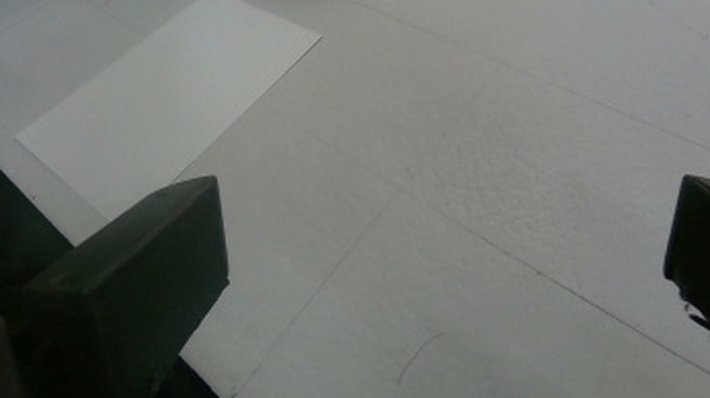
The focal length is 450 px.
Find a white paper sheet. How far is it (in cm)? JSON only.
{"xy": [136, 124], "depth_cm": 24.3}
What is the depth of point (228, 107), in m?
0.242
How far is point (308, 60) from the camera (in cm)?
25.5
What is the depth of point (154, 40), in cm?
28.0
